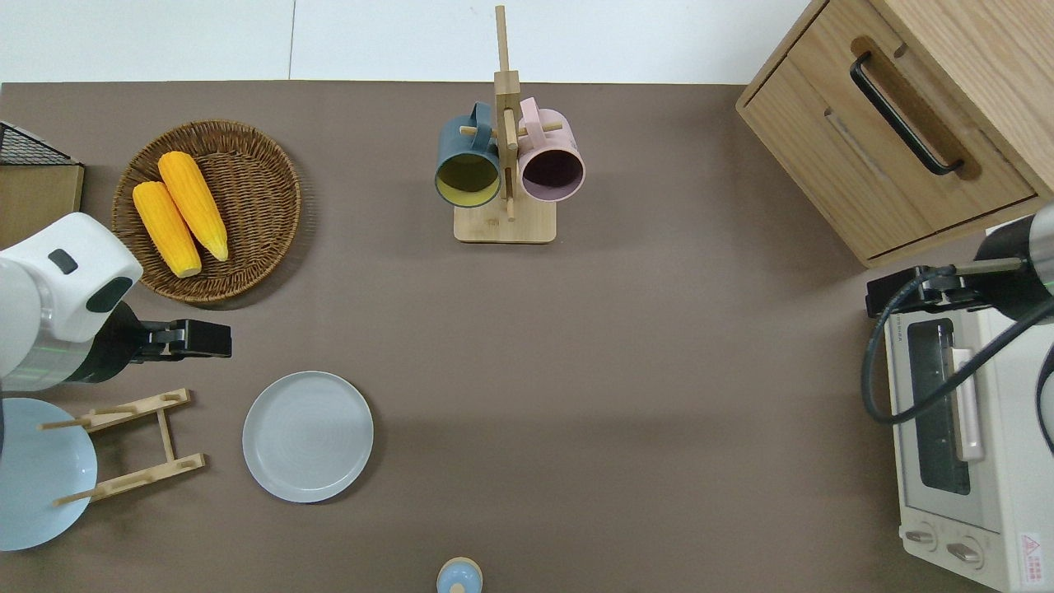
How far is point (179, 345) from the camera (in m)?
0.485
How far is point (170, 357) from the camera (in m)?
0.515
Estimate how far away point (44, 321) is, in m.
0.377
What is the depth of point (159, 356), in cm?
50.9
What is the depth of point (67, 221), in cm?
41.3
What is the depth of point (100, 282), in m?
0.399
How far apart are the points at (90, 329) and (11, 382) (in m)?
0.055
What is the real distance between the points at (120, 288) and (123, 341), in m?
0.067
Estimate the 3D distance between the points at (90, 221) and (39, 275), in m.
0.051
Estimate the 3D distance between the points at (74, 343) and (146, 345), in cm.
8.0
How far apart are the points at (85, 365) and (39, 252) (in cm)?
8.9
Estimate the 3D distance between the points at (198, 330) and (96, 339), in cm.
8.0
